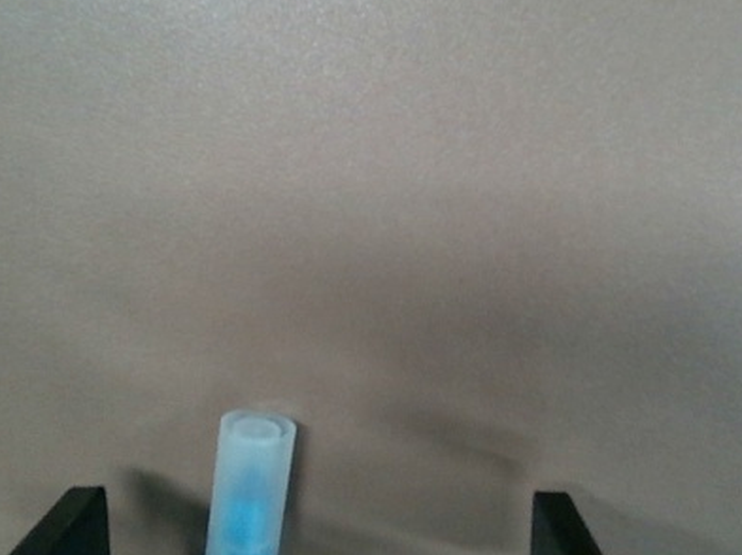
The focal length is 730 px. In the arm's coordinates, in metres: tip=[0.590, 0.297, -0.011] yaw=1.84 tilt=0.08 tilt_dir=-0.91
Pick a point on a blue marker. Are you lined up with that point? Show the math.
Blue marker: at (255, 440)
Going straight down, the gripper lands at: (328, 510)
Error right in the picture ≈ -0.014 m
Error up in the picture ≈ 0.022 m
Picture right, in the arm's axes = (cos(yaw), sin(yaw)) = (cos(1.84), sin(1.84)) = (-0.266, 0.964)
Picture up, in the arm's axes = (-sin(yaw), cos(yaw)) = (-0.964, -0.266)
Move = error right × picture right + error up × picture up = -0.014 × (-0.266, 0.964) + 0.022 × (-0.964, -0.266) = (-0.017, -0.019) m
Target = tip + move = (0.590, 0.297) + (-0.017, -0.019) = (0.573, 0.278) m
Distance to move = √((-0.017)² + (-0.019)²) = 0.025 m
Lined up (within 0.02 m)? 0.025 ≥ 0.02, so no
